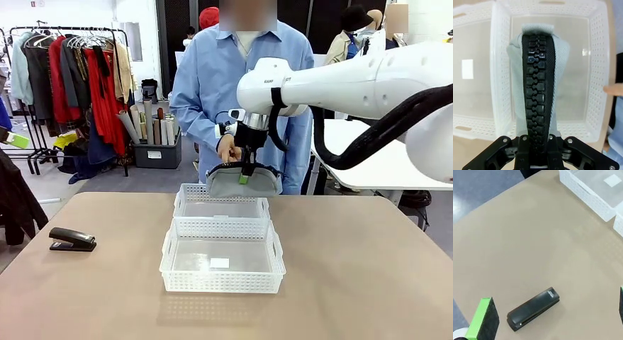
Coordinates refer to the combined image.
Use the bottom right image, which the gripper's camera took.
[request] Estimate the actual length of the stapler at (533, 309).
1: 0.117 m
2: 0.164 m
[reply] 1: 0.117 m
